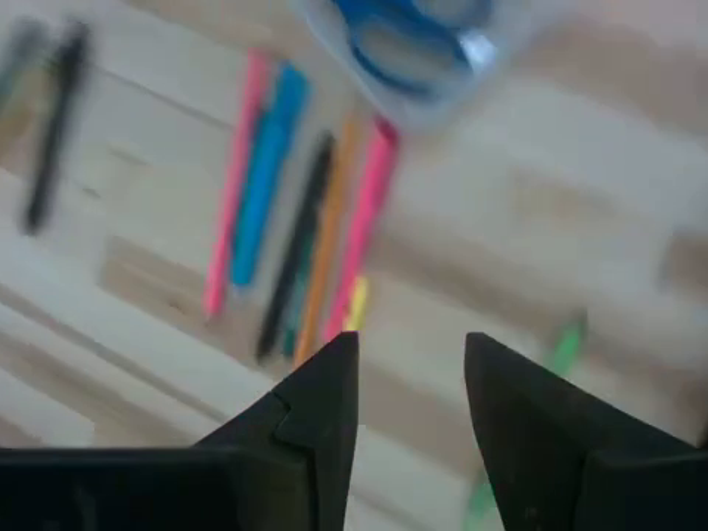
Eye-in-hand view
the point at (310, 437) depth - 6.1 centimetres
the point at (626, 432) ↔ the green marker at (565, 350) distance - 21.5 centimetres
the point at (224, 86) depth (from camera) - 29.7 centimetres
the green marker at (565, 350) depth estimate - 25.9 centimetres
